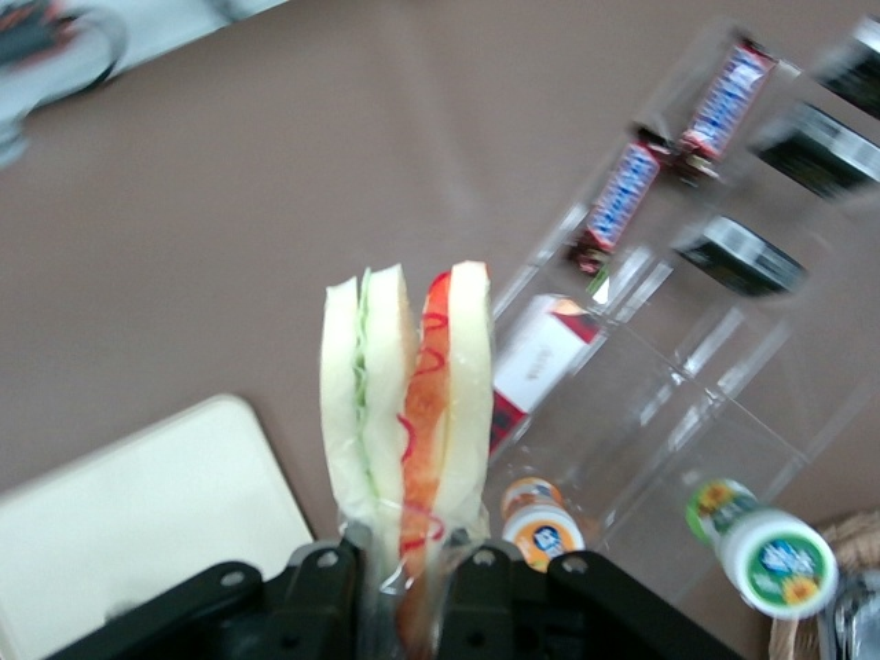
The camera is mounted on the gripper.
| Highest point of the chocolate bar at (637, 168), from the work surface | 5 centimetres |
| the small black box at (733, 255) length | 8 centimetres |
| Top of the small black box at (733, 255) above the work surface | 14 centimetres |
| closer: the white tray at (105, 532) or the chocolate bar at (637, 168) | The chocolate bar |
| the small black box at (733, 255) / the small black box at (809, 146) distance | 9 centimetres |
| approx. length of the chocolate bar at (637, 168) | 12 centimetres |
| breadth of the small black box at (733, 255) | 4 centimetres |
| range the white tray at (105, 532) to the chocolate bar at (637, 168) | 67 centimetres |
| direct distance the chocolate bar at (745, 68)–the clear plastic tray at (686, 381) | 29 centimetres |
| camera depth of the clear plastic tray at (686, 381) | 52 centimetres |
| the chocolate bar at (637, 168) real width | 4 centimetres |
